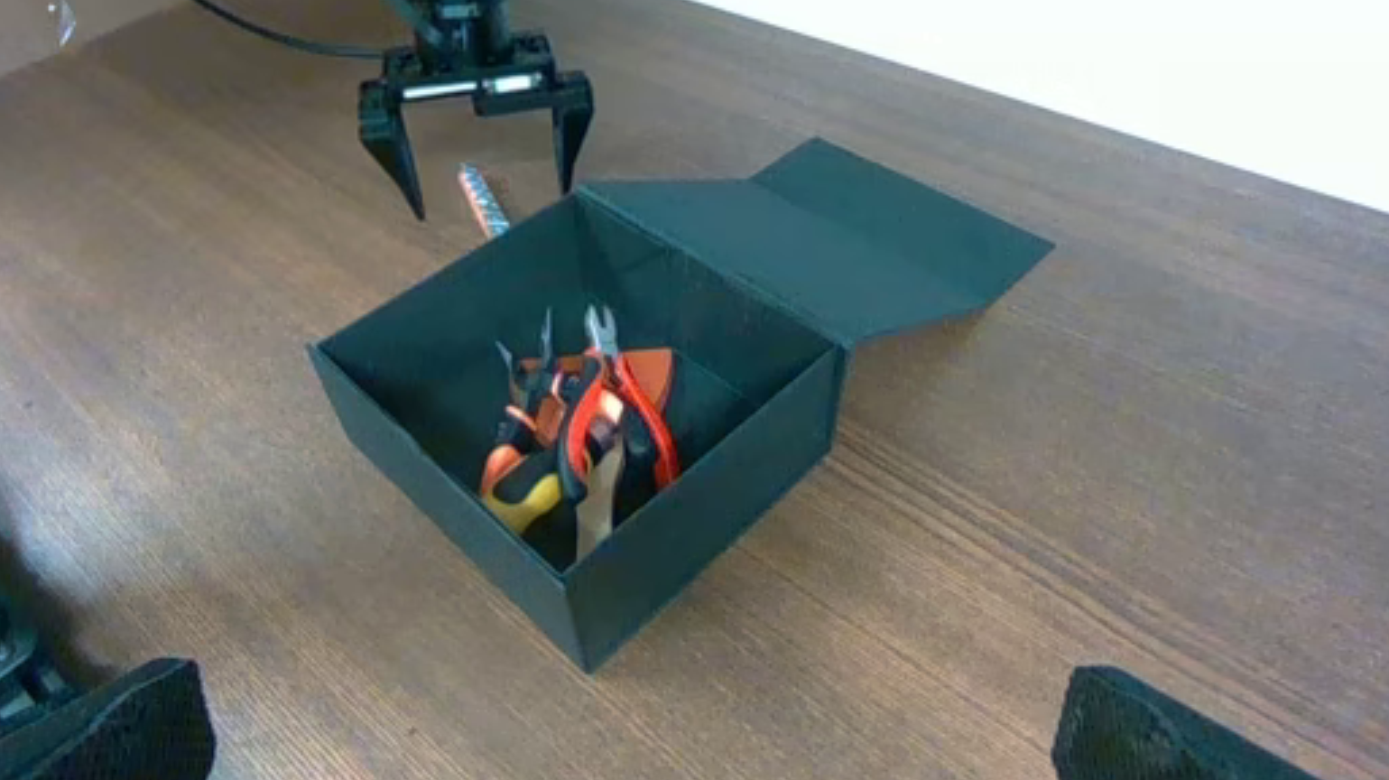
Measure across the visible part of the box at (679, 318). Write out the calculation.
Actual size ≈ 21.4 cm
Edges: (567, 197), (813, 464)
Size in pixels = √((813 − 567)² + (464 − 197)²) = 363 px
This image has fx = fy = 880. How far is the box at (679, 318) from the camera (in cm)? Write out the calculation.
Distance from the camera = focal length × actual size / size in pixels = 880 × 21.4 / 363 = 51.9 cm
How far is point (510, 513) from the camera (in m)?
0.416
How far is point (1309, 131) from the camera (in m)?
0.595
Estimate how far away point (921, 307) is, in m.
0.509
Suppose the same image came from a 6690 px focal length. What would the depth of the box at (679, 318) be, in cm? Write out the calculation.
Distance from the camera = focal length × actual size / size in pixels = 6690 × 21.4 / 363 = 394.4 cm
